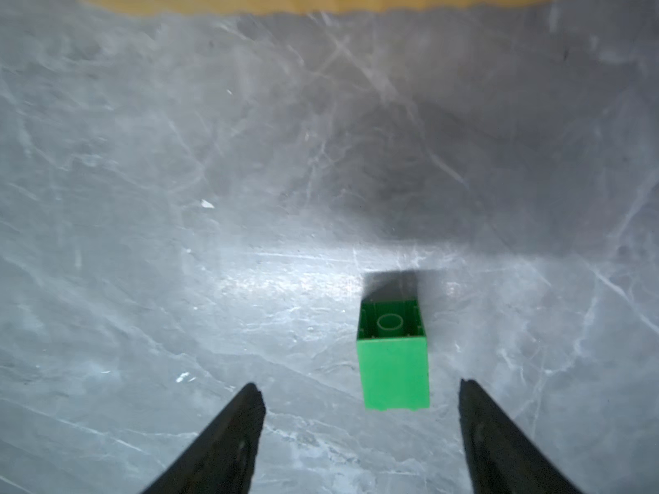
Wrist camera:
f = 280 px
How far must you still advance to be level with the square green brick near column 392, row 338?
2.9 centimeters or so.
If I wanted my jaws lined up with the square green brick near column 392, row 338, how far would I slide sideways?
I'd say 1.8 centimeters to the right.
